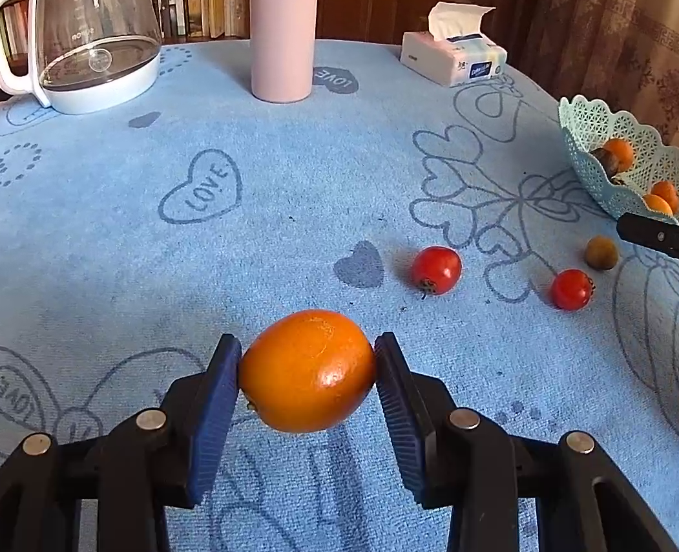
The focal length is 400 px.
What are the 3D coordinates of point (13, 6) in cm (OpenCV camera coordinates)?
(-113.2, -92.4, 78.7)

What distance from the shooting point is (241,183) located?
27.7 centimetres

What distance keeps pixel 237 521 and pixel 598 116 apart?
0.509 meters

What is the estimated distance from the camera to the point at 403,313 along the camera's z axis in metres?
0.221

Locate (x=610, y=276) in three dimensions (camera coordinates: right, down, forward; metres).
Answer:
(0.212, 0.005, 0.258)

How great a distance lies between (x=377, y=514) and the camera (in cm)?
14.5

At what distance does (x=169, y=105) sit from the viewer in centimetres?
34.1

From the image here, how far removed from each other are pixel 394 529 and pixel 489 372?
0.098 m

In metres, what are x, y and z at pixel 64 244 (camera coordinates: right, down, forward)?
(-0.179, -0.017, 0.215)

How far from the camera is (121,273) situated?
211 millimetres

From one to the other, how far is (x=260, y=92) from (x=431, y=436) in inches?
14.69

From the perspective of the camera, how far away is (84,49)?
288 mm

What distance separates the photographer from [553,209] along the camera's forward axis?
0.993ft

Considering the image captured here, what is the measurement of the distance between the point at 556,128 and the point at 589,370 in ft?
1.085

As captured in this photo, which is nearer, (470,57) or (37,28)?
(37,28)

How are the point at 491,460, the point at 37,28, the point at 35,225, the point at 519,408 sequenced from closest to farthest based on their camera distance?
the point at 491,460
the point at 519,408
the point at 35,225
the point at 37,28

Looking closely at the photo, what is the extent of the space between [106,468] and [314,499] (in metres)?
0.111

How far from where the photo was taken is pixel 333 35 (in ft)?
3.710

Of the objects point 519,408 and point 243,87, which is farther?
point 243,87

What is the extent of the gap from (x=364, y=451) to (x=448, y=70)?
0.435m

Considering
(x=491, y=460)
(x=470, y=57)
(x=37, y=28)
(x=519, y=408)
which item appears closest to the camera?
(x=491, y=460)

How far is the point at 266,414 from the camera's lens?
0.351ft

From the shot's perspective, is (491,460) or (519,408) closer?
(491,460)
